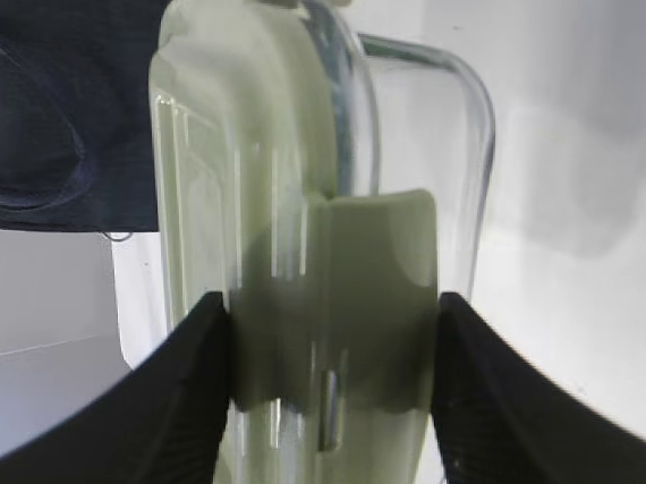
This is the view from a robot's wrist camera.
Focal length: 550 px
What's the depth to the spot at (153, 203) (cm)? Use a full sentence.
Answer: The camera sees the spot at (153, 203) at a depth of 47.5cm.
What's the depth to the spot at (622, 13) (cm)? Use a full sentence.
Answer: In this image, the depth of the spot at (622, 13) is roughly 17.3cm.
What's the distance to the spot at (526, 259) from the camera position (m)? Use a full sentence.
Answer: Measured from the camera, the spot at (526, 259) is 0.219m away.
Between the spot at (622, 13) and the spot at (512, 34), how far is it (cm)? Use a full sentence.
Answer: Between the spot at (512, 34) and the spot at (622, 13), the distance is 4.3cm.
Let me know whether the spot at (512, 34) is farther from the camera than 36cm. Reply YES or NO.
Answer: NO
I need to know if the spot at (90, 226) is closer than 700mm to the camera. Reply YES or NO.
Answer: YES
